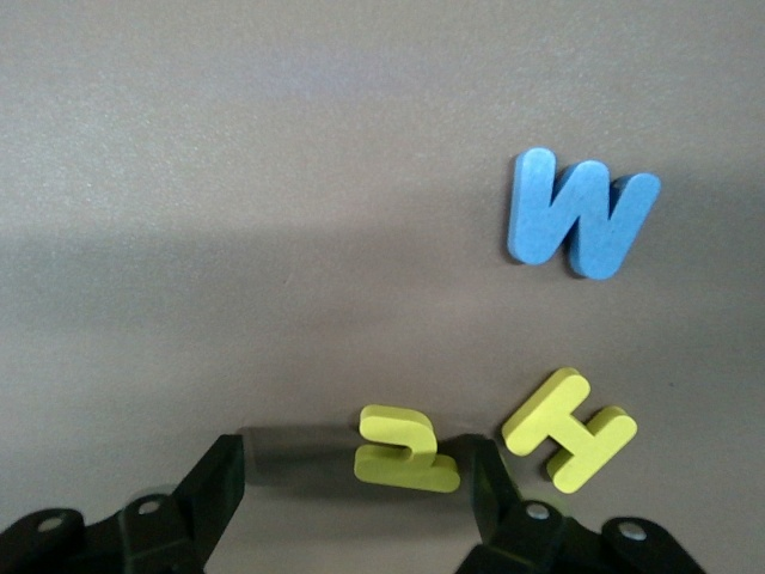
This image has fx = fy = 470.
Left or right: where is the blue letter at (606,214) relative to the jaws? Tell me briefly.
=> Relative to the gripper, the blue letter at (606,214) is on the right.
